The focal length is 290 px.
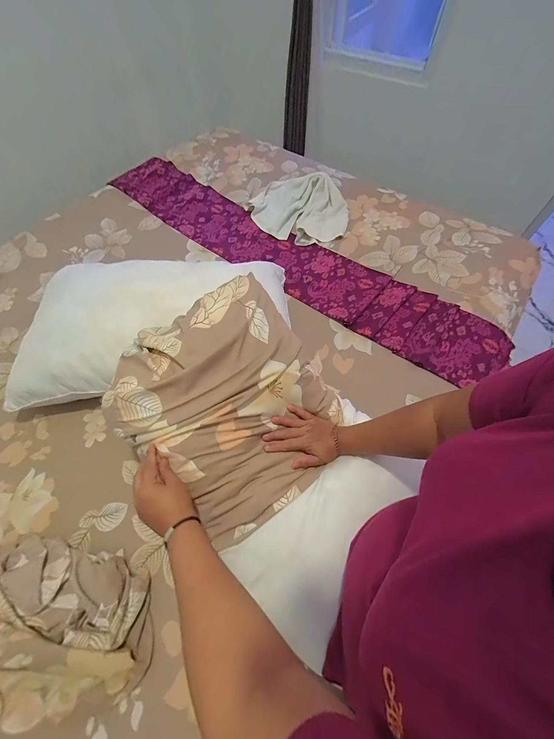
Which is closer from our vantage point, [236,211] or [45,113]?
[236,211]

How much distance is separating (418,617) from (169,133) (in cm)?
199.7

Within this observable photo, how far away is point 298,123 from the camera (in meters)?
1.704

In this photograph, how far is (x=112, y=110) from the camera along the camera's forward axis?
4.702ft

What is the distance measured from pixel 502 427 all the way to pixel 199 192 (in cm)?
132.1

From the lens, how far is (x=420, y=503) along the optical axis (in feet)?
0.884

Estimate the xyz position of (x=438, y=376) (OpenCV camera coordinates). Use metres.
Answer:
(0.422, 0.017, 0.745)

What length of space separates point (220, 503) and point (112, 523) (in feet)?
0.960

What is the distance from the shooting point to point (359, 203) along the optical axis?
1.082 meters

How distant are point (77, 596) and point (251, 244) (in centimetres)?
102.2

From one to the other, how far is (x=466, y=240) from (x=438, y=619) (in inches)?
45.25

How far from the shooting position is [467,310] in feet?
2.780

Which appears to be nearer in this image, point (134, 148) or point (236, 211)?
point (236, 211)

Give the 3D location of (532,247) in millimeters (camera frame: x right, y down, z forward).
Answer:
(886, -424, 988)

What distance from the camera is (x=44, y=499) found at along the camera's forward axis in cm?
61.3

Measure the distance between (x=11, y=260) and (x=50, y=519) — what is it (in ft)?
2.924

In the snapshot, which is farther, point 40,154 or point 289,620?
point 40,154

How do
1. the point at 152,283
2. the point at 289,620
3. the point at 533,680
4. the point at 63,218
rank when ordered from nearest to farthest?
the point at 533,680 → the point at 289,620 → the point at 152,283 → the point at 63,218

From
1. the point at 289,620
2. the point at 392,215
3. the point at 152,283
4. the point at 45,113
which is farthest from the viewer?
the point at 45,113

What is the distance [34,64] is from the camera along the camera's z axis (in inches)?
52.61

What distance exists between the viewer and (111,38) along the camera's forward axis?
1.279 meters

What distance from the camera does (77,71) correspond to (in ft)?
4.419

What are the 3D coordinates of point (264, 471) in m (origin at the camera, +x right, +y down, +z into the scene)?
(-0.023, 0.180, 0.506)
